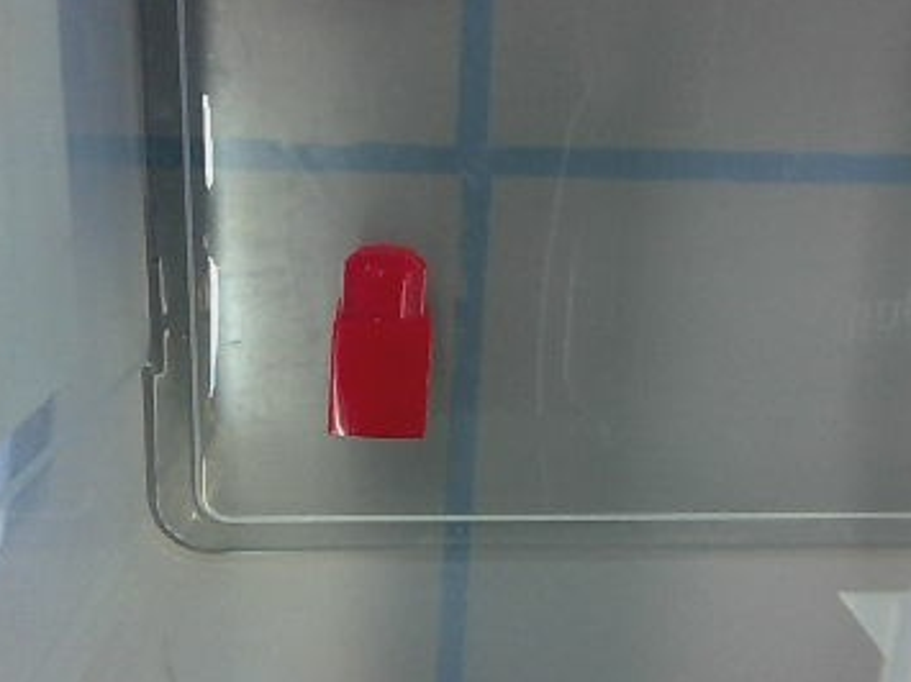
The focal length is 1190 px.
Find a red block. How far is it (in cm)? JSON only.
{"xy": [381, 324], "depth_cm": 36.3}
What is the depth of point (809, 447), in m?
0.42
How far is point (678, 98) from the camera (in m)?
0.38
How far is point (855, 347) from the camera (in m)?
0.41
